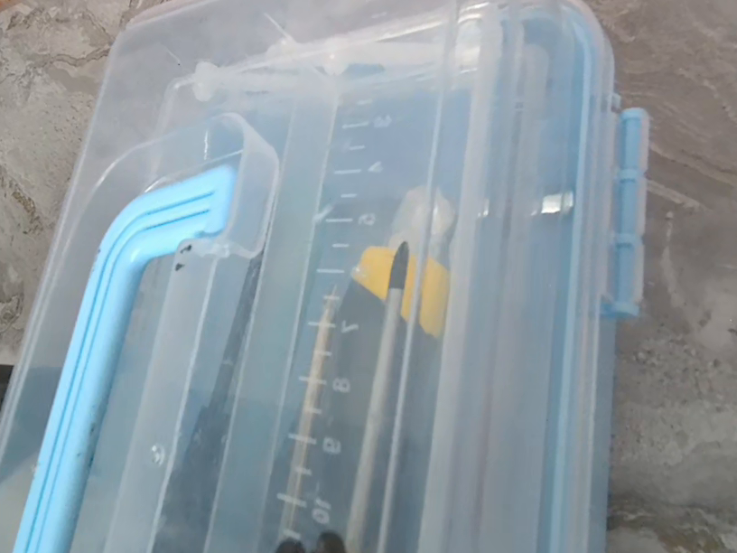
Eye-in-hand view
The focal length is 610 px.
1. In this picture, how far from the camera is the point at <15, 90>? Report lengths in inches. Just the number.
20.3
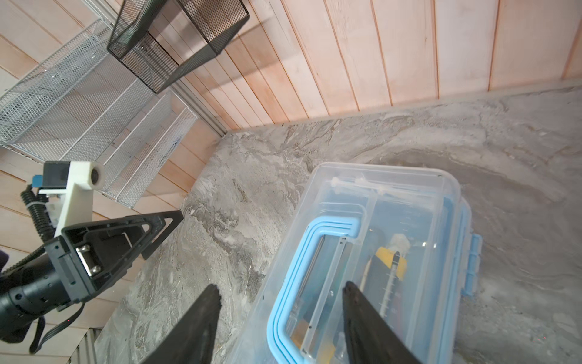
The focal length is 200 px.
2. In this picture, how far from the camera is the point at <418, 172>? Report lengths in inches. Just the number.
7.1
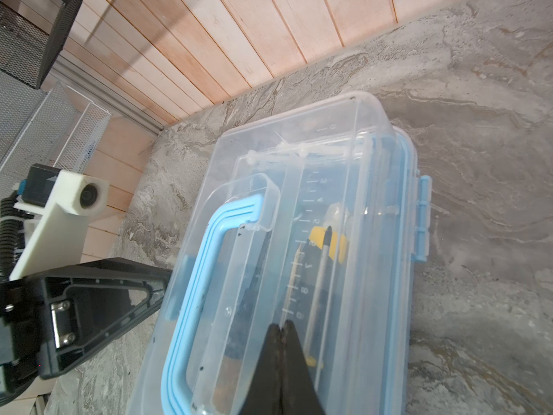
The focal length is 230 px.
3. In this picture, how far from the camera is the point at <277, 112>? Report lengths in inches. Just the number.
14.9
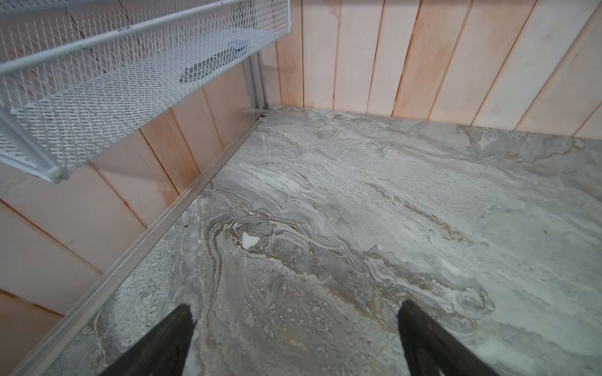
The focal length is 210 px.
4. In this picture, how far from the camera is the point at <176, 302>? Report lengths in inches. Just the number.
7.7
